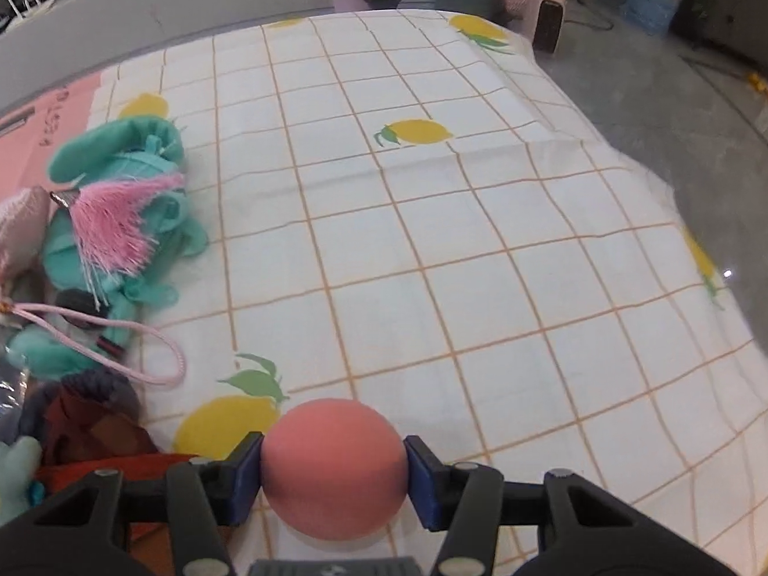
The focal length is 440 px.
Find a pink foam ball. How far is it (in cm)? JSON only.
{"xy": [334, 462], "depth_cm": 11.7}
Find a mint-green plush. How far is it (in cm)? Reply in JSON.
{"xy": [133, 147], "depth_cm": 23.9}
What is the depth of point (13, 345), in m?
0.183
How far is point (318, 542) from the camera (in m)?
0.165
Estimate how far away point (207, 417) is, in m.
0.192
